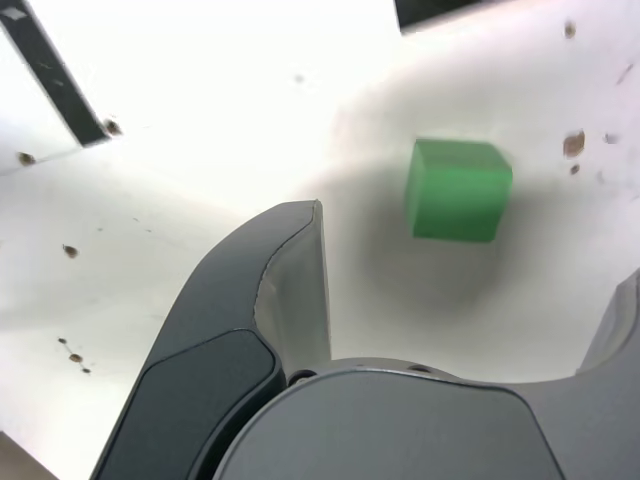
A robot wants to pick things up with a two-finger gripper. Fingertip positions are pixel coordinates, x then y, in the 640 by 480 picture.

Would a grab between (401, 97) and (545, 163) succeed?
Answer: No

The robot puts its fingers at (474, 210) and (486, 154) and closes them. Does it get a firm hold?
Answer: No

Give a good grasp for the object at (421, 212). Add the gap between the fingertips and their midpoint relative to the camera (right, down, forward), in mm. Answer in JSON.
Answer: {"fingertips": [[377, 174], [520, 187]], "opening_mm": 76, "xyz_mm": [70, -32, 208]}

